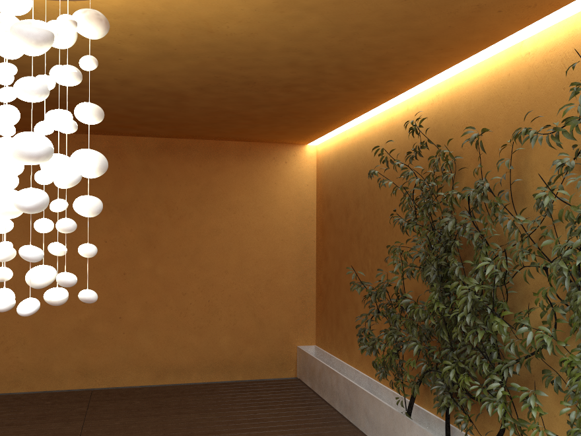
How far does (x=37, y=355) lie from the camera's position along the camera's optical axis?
21.9 feet

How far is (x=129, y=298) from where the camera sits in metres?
6.97

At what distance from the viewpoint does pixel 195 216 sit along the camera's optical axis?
7.21 m

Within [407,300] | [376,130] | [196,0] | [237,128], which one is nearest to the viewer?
[196,0]

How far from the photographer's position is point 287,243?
296 inches

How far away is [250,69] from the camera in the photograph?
13.9 ft

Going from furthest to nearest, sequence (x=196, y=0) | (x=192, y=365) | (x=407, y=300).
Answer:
(x=192, y=365)
(x=407, y=300)
(x=196, y=0)

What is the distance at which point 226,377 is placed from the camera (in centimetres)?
724

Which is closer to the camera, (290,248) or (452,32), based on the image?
(452,32)

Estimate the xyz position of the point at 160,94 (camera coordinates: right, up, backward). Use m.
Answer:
(-1.11, 1.05, -5.01)

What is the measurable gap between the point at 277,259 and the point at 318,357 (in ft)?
4.37

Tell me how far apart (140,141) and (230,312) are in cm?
237

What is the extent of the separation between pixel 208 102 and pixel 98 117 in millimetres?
2900

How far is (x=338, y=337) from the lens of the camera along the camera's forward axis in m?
6.74

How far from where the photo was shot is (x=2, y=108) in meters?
2.50

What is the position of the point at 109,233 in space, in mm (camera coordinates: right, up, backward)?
(-2160, -185, -6939)

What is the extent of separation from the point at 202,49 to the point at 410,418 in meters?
3.15

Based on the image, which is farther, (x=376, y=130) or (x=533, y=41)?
(x=376, y=130)

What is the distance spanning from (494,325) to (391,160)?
6.45 feet

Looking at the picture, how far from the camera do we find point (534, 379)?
136 inches

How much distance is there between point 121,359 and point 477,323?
4.73 m

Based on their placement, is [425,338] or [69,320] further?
[69,320]

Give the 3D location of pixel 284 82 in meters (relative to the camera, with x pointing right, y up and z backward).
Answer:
(-0.04, 1.06, -4.61)
